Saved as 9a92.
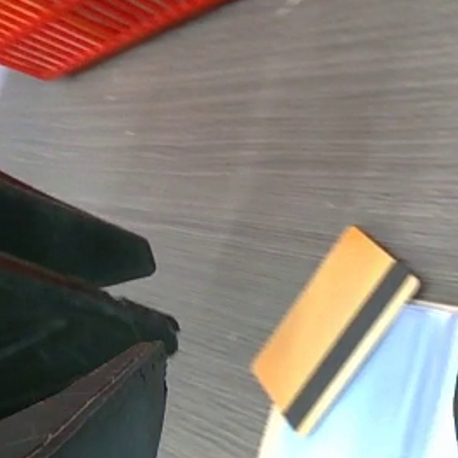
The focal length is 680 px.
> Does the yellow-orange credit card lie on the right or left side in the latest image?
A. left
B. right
B
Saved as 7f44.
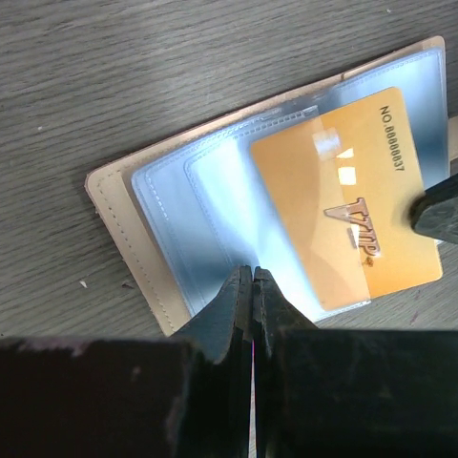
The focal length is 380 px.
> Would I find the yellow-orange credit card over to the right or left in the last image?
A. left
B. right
B
